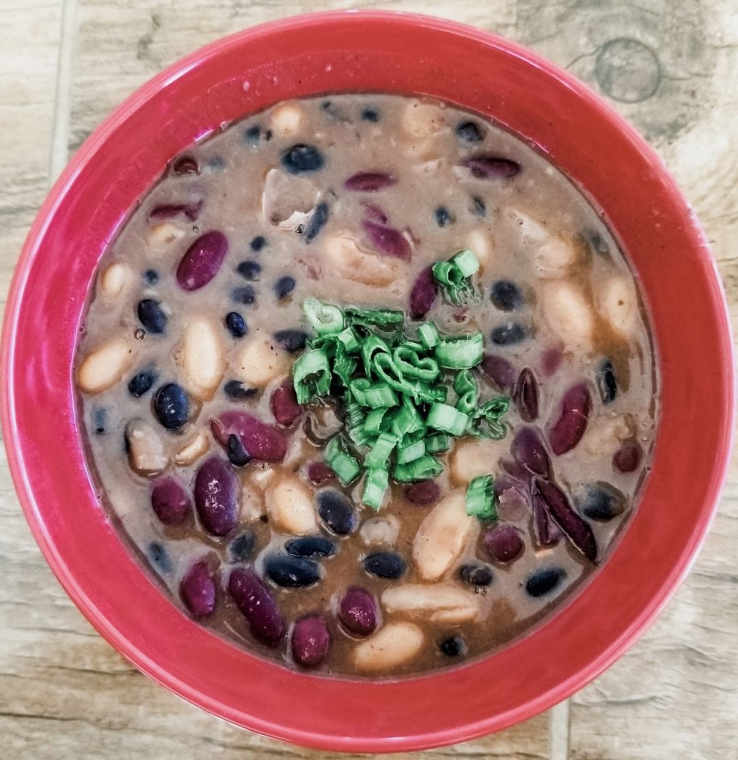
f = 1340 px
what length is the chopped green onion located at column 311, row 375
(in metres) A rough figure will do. 0.01
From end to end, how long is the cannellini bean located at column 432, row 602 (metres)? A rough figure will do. 0.02
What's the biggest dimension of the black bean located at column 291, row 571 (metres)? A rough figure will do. 0.01
